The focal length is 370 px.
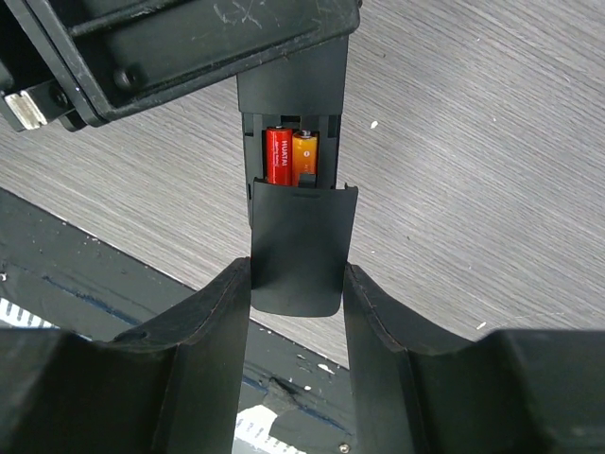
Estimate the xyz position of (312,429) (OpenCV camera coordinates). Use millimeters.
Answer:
(8, 192, 348)

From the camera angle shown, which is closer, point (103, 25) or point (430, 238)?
point (103, 25)

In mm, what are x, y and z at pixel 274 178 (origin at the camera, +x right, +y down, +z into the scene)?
(-12, -19, 146)

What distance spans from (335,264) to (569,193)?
0.717 ft

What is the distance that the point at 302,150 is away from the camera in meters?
0.141

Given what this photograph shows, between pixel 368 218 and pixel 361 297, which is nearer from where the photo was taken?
pixel 361 297

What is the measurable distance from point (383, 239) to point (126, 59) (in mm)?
220

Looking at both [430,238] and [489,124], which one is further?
[430,238]

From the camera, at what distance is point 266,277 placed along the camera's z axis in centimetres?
14.4

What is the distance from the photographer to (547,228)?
27.2cm

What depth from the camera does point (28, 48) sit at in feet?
0.332

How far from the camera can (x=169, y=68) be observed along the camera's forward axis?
11.3 cm

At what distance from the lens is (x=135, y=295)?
32.3cm

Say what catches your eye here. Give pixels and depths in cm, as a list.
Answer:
- red battery (278, 155): 14.2 cm
- black remote control (290, 80): 12.7 cm
- orange battery (305, 155): 14.2 cm
- black battery cover (298, 251): 13.9 cm

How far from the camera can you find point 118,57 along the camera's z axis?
0.109 metres

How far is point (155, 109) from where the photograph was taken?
272 millimetres

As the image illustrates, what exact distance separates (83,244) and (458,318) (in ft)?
1.053

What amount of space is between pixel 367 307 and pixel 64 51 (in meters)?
0.104
